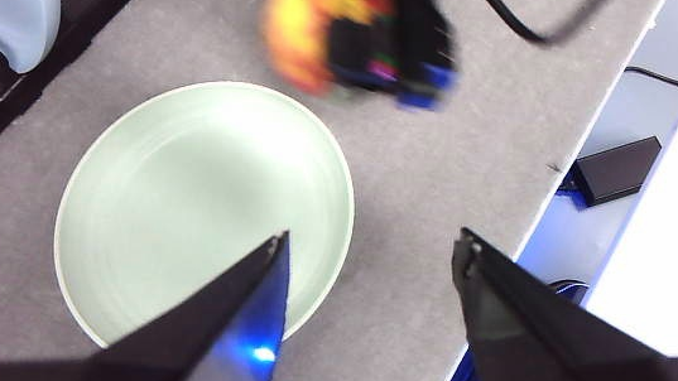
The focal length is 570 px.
How much does the wrist need to advance for the fingertips to be even with the plate at (x=216, y=167)?
Answer: 27.7 cm
Would the gripper have to move left or right to meet the plate at (x=216, y=167)?
Answer: left
